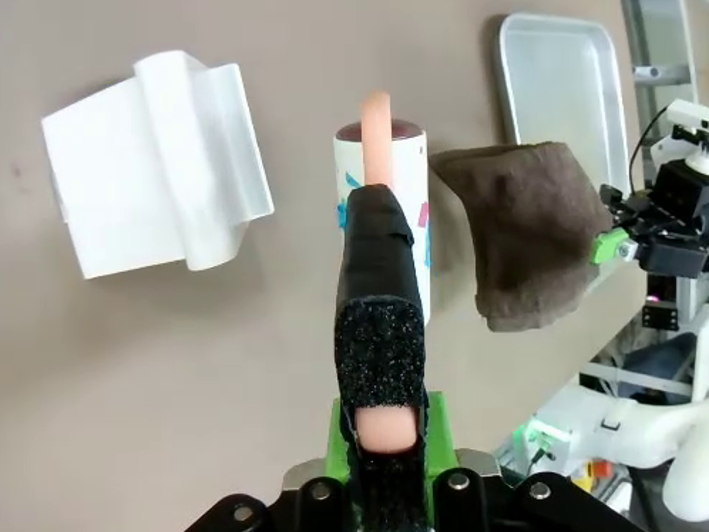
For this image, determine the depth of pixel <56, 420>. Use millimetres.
roughly 283 mm
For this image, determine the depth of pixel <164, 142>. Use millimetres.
roughly 233 mm
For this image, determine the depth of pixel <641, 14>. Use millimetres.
roughly 3187 mm
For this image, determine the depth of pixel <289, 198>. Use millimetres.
roughly 383 mm
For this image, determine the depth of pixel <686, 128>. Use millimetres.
roughly 382 mm
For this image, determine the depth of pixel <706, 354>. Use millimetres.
roughly 1794 mm
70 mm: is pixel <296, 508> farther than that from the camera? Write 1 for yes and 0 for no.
1
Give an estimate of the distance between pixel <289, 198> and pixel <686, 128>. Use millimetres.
roughly 350 mm
